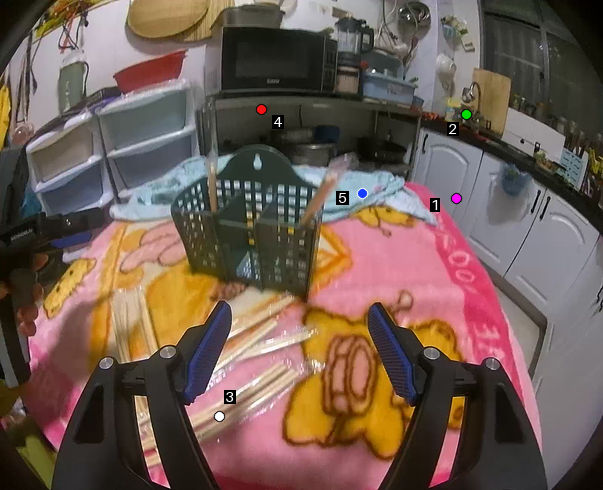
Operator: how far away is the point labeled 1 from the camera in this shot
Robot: 1095 mm
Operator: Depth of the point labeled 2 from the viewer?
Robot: 1105 mm
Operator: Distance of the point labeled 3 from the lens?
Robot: 161 mm
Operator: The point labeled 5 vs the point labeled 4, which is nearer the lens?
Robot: the point labeled 5
